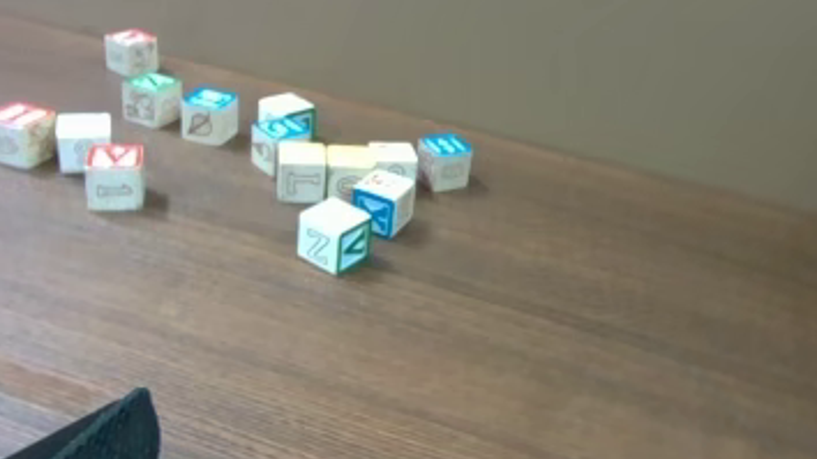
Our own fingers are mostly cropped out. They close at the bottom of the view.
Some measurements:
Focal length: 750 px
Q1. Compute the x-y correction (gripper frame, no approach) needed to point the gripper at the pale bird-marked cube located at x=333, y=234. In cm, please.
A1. Left: 10.6 cm, then down: 13.9 cm.

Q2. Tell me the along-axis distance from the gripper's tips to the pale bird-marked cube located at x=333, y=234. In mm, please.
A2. 293 mm.

